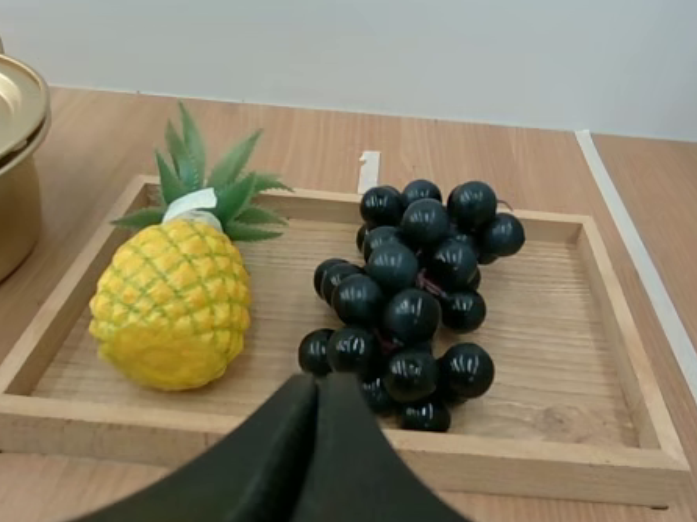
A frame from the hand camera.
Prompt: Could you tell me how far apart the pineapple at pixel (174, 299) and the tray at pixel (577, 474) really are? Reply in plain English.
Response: From the pineapple at pixel (174, 299) to the tray at pixel (577, 474) it is 16.0 cm.

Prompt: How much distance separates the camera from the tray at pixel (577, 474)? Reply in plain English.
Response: The z-distance from the camera to the tray at pixel (577, 474) is 22.0 cm.

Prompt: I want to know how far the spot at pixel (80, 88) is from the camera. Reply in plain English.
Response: The depth of the spot at pixel (80, 88) is 48.4 cm.

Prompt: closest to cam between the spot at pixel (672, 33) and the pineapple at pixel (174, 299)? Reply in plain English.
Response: Of the pineapple at pixel (174, 299) and the spot at pixel (672, 33), the one nearer the lens is the pineapple at pixel (174, 299).

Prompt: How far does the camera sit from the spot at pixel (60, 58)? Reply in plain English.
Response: From where the picture was taken, the spot at pixel (60, 58) is about 47.0 cm away.

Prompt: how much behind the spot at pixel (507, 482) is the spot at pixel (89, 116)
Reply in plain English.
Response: Subtracting the depth of the spot at pixel (507, 482) from that of the spot at pixel (89, 116) gives 22.4 cm.

